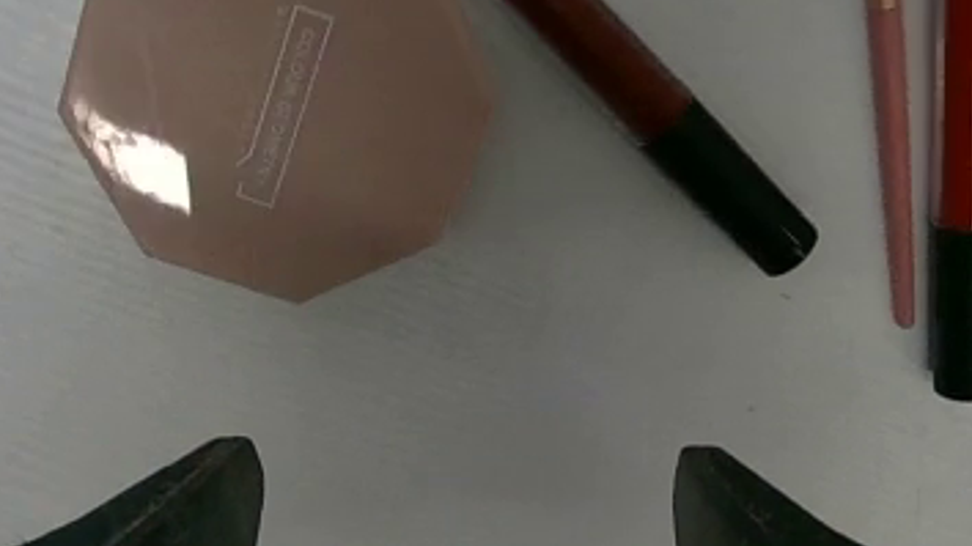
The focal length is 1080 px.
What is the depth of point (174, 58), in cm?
16.1
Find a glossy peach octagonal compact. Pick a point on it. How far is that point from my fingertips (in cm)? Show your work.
Where the fingertips would meet: pixel (466, 463), depth ≈ 14.9 cm
Glossy peach octagonal compact: pixel (275, 83), depth ≈ 16.4 cm
Ahead = object depth − fingertip depth = 16.4 − 14.9 = 1.5 cm
Right of the fingertips ≈ -3.0 cm
Down from the fingertips ≈ -5.6 cm
Straight-line distance = √(ahead² + right² + down²) = √(1.5² + (-3.0)² + (-5.6)²) = 6.5 cm
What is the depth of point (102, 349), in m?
0.209
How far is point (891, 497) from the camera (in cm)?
24.2
